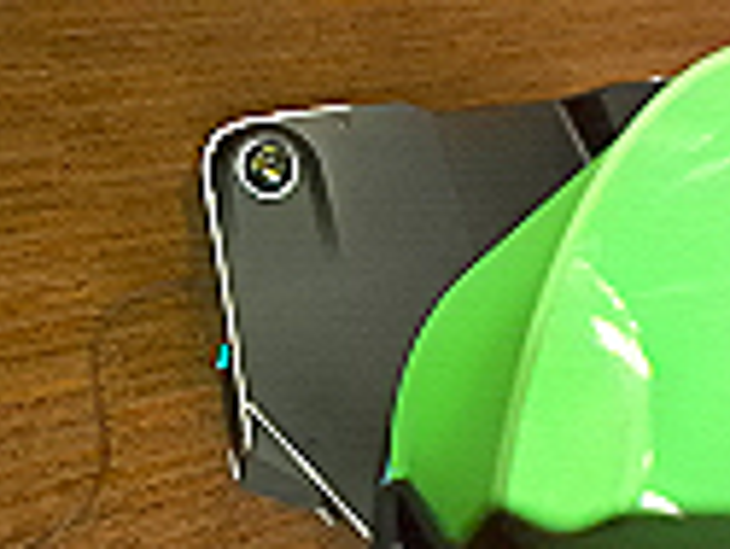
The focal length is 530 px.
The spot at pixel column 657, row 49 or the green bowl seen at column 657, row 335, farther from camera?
The spot at pixel column 657, row 49.
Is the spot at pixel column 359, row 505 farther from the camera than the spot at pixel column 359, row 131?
No.
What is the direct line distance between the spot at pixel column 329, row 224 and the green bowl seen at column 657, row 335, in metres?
0.332 m.
